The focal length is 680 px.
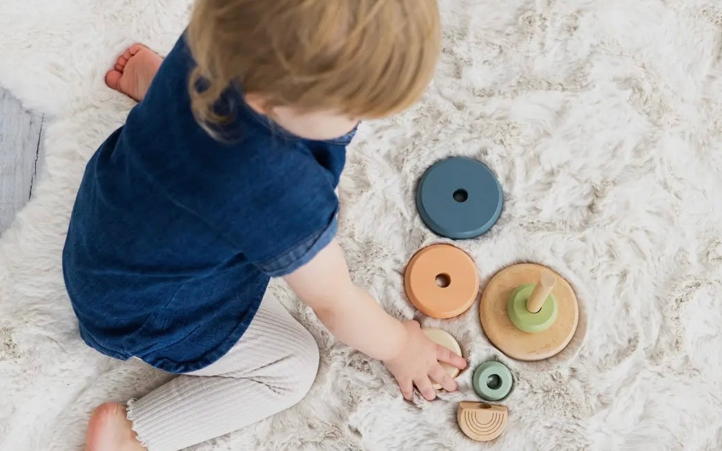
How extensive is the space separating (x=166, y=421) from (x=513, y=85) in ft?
1.96

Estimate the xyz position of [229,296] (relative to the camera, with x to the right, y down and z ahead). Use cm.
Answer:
(-13, 7, 68)

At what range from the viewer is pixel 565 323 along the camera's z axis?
2.61 feet

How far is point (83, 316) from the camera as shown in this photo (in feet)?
2.24

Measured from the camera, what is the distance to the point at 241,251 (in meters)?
0.51

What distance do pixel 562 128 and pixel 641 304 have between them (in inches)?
9.4

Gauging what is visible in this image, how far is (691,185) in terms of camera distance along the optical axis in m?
0.86

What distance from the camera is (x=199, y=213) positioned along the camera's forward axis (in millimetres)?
501

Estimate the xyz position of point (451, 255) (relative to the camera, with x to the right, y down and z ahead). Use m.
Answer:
(0.11, 0.04, 0.82)

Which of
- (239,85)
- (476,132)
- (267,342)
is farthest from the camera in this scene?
(476,132)

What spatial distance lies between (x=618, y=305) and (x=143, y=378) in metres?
0.58

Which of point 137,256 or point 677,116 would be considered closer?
point 137,256

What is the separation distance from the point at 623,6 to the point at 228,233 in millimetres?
687

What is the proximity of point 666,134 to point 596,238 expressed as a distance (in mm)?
170

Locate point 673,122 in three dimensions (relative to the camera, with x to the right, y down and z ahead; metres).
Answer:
(0.40, -0.13, 0.87)

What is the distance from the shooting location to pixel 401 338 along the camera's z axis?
71 centimetres

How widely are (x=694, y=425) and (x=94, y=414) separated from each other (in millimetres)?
682

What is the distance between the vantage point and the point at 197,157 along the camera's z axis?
49 cm

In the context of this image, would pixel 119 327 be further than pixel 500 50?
No

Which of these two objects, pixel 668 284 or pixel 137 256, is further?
pixel 668 284

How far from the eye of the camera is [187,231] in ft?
1.76

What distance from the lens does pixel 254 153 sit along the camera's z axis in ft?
1.55

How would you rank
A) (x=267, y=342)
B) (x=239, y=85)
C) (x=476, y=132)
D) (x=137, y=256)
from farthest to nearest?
(x=476, y=132)
(x=267, y=342)
(x=137, y=256)
(x=239, y=85)
